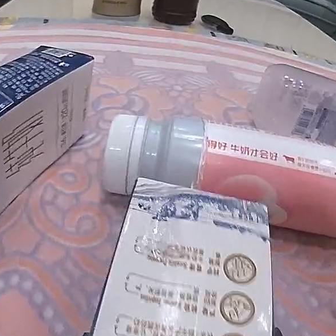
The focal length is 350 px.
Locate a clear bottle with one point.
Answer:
(325,109)

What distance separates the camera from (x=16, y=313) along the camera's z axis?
0.398 ft

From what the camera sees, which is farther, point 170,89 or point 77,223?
point 170,89

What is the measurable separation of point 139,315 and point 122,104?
193 mm

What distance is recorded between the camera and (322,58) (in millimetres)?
518

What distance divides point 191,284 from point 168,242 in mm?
17

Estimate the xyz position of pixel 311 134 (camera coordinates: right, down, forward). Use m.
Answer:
(0.102, -0.028, 0.239)

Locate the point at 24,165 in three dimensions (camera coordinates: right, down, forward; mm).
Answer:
(-72, -4, 167)

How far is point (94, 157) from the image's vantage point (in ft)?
0.675

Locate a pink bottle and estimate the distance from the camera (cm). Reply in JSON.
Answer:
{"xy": [256, 182], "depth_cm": 15.5}

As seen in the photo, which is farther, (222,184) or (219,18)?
(219,18)

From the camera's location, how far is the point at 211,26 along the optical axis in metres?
0.518

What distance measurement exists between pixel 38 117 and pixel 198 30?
383 mm

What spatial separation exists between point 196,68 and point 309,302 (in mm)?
258

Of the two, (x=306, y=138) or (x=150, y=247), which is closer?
(x=150, y=247)

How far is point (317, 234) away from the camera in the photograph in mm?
169

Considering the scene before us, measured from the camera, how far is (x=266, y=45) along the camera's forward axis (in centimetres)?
48.1

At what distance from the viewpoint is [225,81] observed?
0.331m

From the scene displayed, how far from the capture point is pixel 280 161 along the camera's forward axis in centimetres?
15.6
